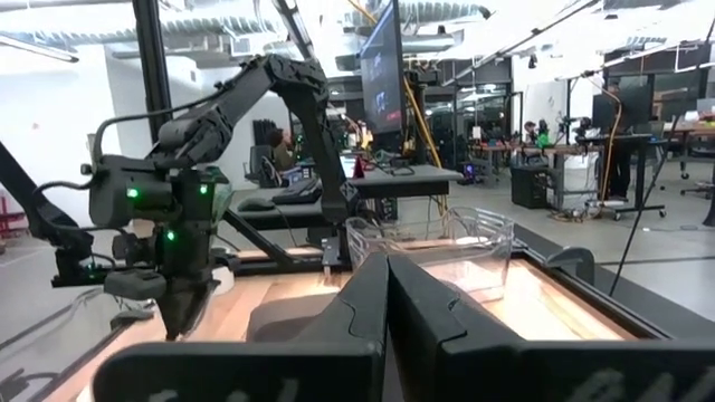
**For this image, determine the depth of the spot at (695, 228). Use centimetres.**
The spot at (695, 228) sits about 340 centimetres away.

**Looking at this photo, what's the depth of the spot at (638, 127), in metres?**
Roughly 3.69 metres from the viewpoint.

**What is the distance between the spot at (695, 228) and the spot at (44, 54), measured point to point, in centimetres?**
About 739 centimetres apart.

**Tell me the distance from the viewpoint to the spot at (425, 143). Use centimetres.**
Roughly 150 centimetres from the viewpoint.

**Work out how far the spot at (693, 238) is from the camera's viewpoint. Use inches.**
Somewhere near 123 inches.

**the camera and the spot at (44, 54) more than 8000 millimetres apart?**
No.

